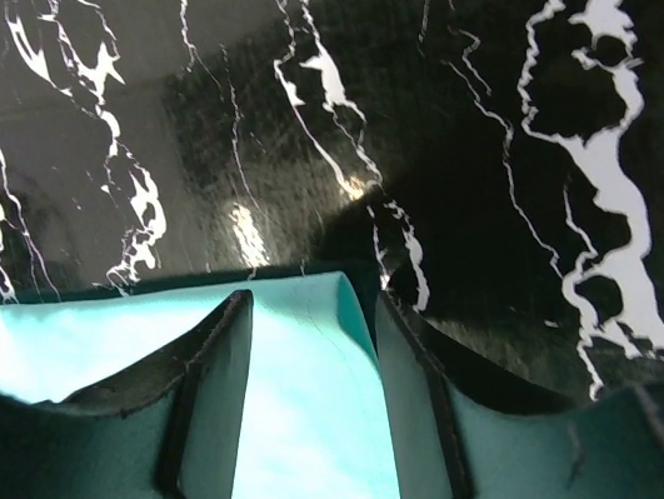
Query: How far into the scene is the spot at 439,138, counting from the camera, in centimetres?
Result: The depth is 12.6 centimetres.
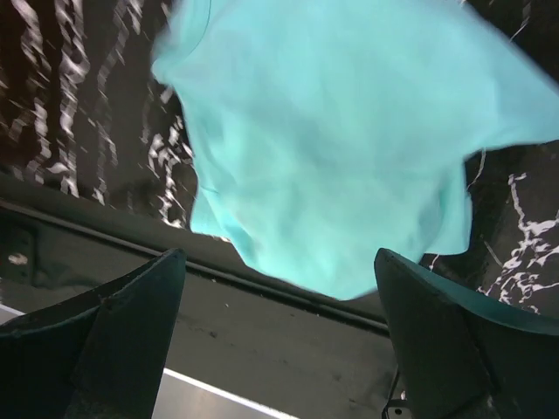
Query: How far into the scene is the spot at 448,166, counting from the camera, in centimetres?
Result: The depth is 24.2 centimetres.
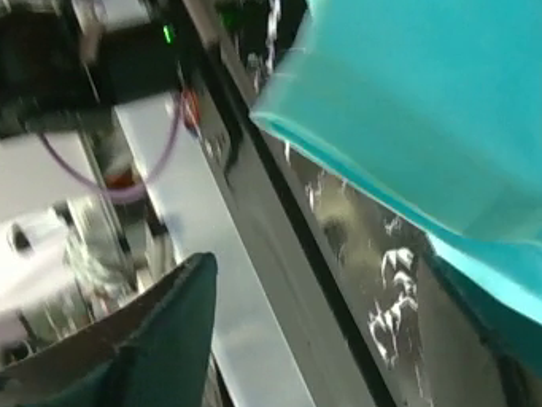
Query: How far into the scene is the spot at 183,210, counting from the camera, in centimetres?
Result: The depth is 73.6 centimetres.
